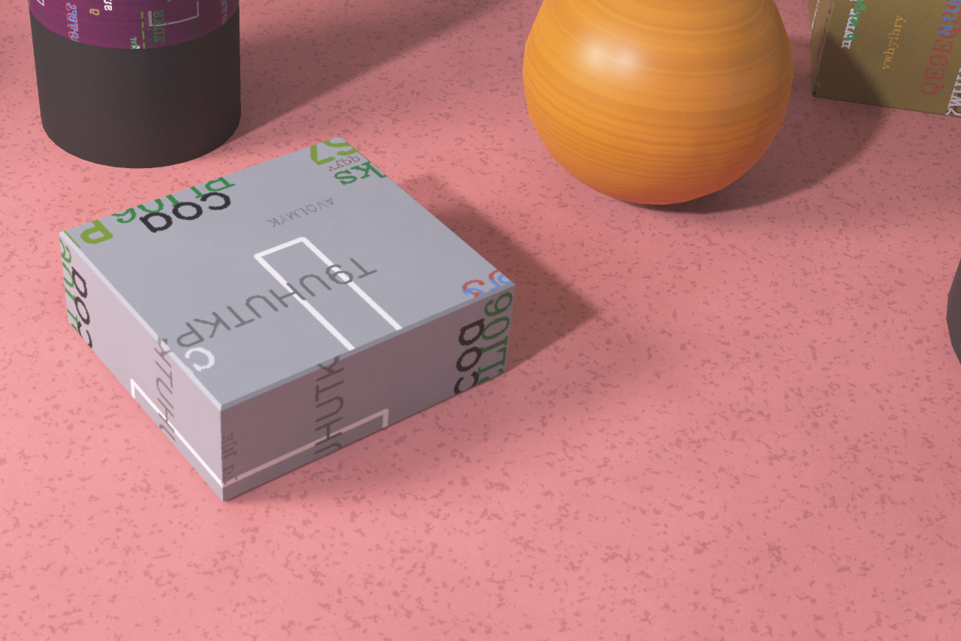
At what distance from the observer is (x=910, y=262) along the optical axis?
0.47m

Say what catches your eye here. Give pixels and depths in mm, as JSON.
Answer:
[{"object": "box", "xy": [284, 311], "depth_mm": 382}]

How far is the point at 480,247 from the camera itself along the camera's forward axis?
457 millimetres

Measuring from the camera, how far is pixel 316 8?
1.816 ft

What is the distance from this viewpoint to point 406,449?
0.39 metres

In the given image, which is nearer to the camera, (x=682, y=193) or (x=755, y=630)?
(x=755, y=630)

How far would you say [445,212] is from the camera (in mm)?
469

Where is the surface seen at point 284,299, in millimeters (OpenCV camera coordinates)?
(-46, -5, 385)

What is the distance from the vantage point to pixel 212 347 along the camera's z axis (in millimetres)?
370

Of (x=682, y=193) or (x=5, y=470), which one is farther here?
(x=682, y=193)

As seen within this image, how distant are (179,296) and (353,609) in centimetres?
8.6

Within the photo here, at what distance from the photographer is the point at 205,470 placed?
0.38m

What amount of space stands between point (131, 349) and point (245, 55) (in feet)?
0.55

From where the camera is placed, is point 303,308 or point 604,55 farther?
point 604,55

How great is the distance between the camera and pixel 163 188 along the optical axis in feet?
1.53

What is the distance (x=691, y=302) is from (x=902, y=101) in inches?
5.30

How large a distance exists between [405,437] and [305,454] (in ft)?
0.09

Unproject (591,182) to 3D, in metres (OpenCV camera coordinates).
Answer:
(0.032, -0.039, 0.461)
